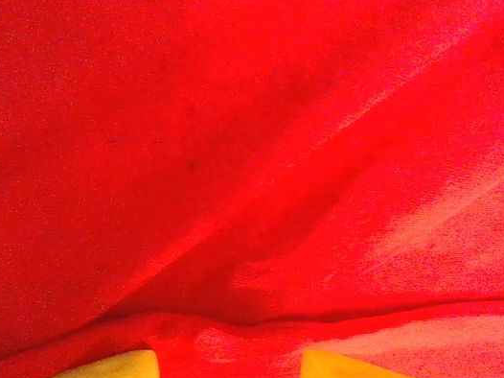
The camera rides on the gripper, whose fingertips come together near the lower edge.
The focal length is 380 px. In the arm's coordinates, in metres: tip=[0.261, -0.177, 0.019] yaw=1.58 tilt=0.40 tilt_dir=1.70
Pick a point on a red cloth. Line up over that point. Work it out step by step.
Red cloth: pixel (291, 168)
Where the gripper would land: (224, 366)
Error right in the image ≈ 0.018 m
Error up in the image ≈ 0.048 m
Image right, in the arm's axes = (cos(yaw), sin(yaw)) = (cos(1.58), sin(1.58)) = (-0.009, 1.000)
Image up, in the arm's axes = (-sin(yaw), cos(yaw)) = (-1.000, -0.009)
Move = error right · image right + error up · image up = 0.018 · (-0.009, 1.000) + 0.048 · (-1.000, -0.009) = (-0.048, 0.018) m
Goal = tip + move = (0.261, -0.177) + (-0.048, 0.018) = (0.213, -0.159) m
Distance to move = √((-0.048)² + 0.018²) = 0.051 m
Lined up before the move (within 0.02 m)? 0.051 ≥ 0.02, so no
